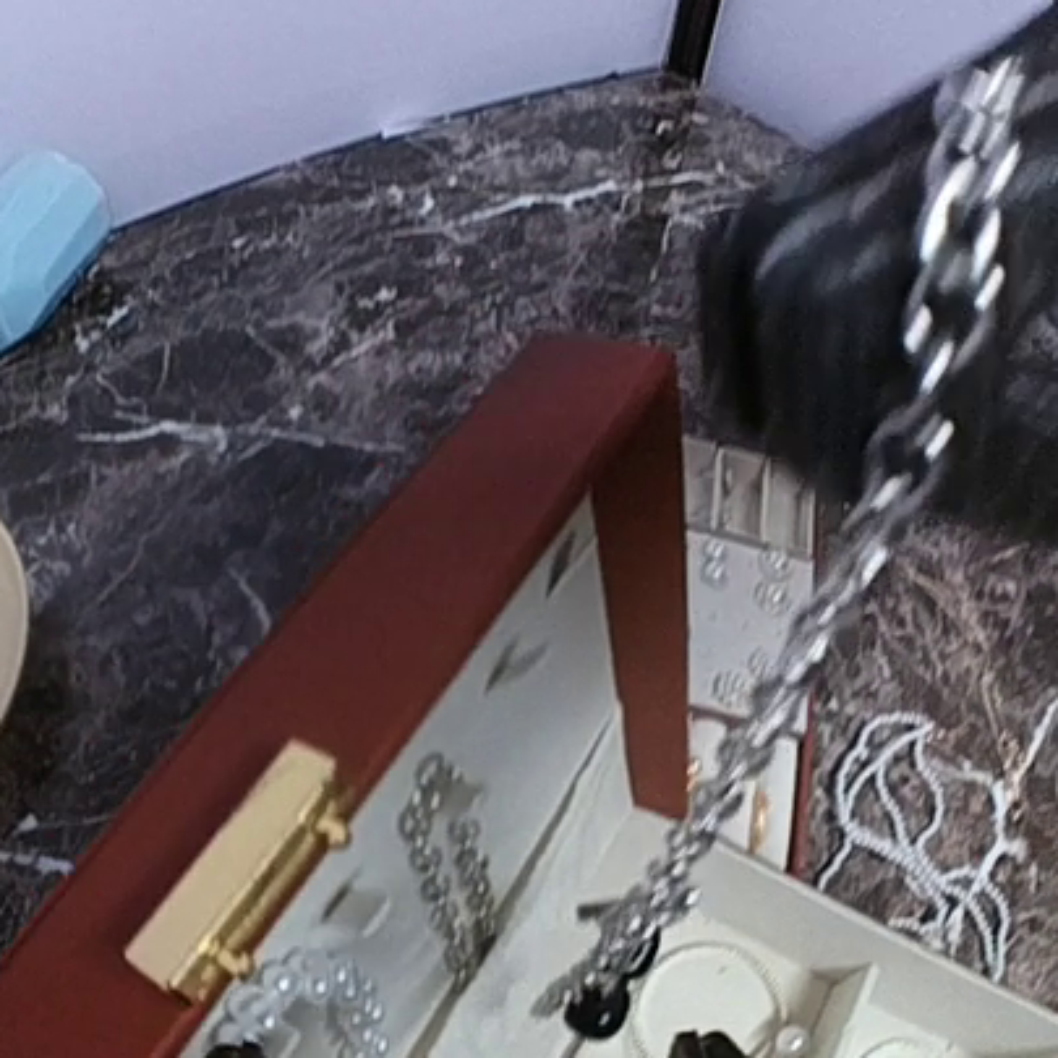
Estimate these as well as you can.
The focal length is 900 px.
Looking at this photo, which side of the gold latch holds the pale blue cup, right or left?
a: left
b: right
=> a
Photographed from the same distance, which would take up more pixels in the image, the pale blue cup or the gold latch?
a: the pale blue cup
b: the gold latch
=> a
Starting at the gold latch in the picture, which direction, left or right, leads horizontally to the pale blue cup?
a: right
b: left
=> b
Which would need a smaller patch of clear table to be put down, the gold latch or the pale blue cup?
a: the pale blue cup
b: the gold latch
=> b
In an unaltered print of this photo, which half, right or left, should you tell a friend to check for the case lid?
a: left
b: right
=> a
After spinning the image half a turn, is the case lid on the left-hand side?
a: yes
b: no
=> b
